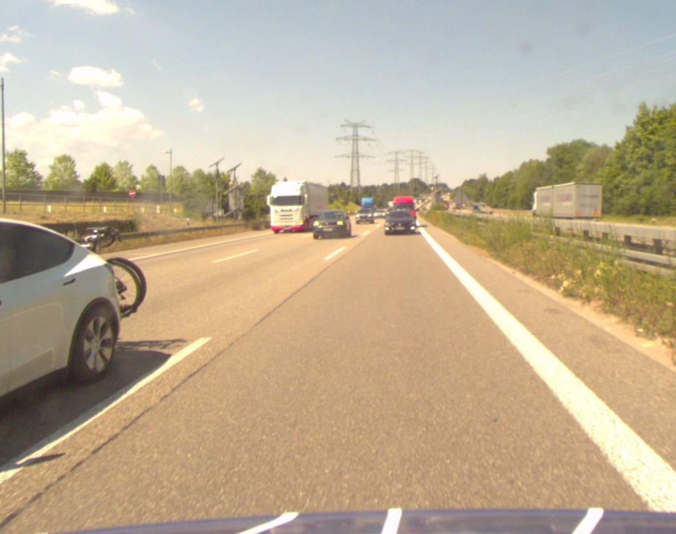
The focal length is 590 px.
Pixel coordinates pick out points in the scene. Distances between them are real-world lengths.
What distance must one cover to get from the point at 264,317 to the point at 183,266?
35.6ft

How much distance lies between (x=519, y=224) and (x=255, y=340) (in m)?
11.3

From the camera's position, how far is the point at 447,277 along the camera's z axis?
13.7m

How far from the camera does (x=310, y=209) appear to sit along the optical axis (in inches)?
1805

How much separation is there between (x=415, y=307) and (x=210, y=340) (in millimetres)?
3454

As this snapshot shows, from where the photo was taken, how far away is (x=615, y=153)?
71.3m

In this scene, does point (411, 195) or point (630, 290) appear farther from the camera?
point (411, 195)

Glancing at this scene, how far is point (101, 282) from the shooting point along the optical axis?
6.30 m

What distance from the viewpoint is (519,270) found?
46.6ft

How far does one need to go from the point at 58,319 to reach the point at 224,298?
6.74m

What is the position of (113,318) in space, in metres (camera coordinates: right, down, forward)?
(-2.19, 0.48, 6.26)

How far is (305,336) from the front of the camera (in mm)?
8169

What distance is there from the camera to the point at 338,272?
15.9 metres

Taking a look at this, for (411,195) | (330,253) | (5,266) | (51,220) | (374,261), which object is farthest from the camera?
(411,195)

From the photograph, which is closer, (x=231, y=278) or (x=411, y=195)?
(x=231, y=278)

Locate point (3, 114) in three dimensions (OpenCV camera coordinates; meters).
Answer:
(-15.40, -7.25, 28.93)

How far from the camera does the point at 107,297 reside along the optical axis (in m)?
6.23

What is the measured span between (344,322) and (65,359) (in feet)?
14.1

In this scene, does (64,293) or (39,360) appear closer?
(39,360)

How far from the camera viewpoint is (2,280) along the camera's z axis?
4892 millimetres

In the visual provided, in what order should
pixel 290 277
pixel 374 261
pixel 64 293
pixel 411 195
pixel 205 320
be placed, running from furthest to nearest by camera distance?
pixel 411 195 > pixel 374 261 > pixel 290 277 > pixel 205 320 > pixel 64 293

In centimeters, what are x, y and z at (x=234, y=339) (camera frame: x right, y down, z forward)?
(-130, 93, 820)

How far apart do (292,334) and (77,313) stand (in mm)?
3169
